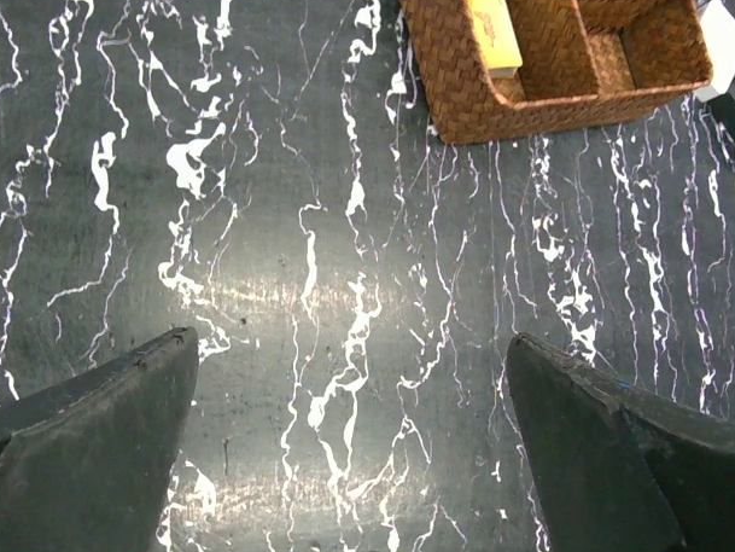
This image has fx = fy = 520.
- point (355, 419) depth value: 37.9 centimetres
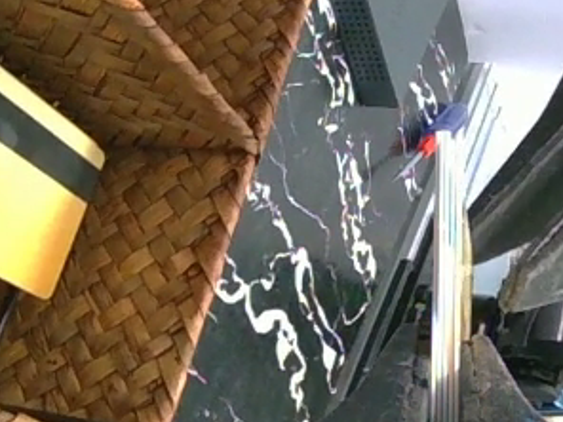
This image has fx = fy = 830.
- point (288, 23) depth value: 30.6 centimetres
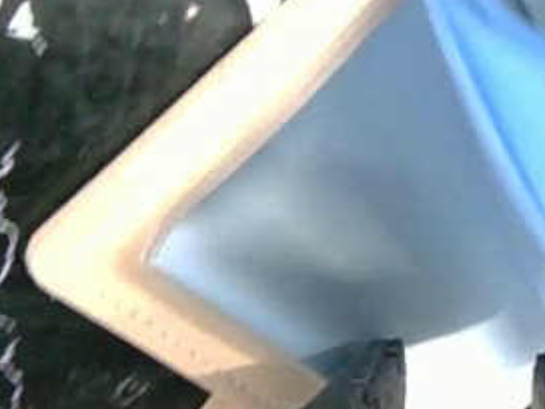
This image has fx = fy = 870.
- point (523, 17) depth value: 11.8 centimetres
